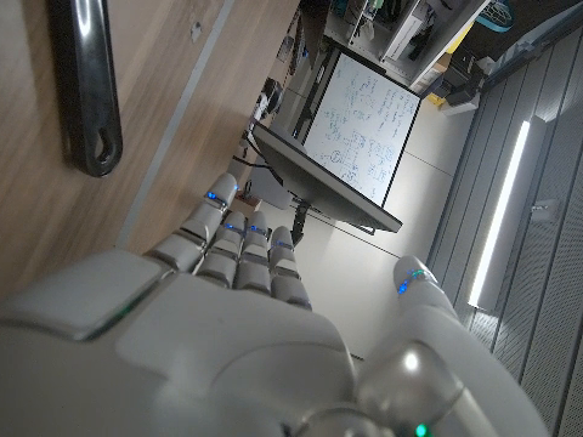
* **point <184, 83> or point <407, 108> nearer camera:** Point <184, 83>
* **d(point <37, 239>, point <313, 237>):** 2.08 meters
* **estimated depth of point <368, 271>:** 2.23 meters
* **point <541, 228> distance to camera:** 1.42 meters
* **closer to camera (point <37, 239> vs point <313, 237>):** Point <37, 239>
